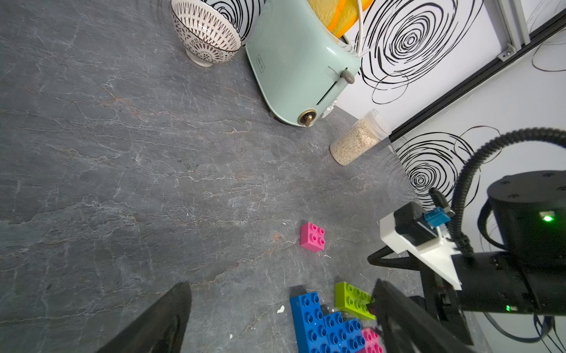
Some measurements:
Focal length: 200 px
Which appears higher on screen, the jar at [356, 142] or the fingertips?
the jar at [356, 142]
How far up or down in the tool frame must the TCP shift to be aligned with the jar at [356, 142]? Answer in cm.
4 centimetres down
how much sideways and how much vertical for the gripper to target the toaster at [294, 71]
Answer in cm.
2 centimetres to the right and 9 centimetres up
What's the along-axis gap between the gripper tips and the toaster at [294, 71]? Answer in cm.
32 centimetres
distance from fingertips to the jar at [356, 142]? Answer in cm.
40 centimetres
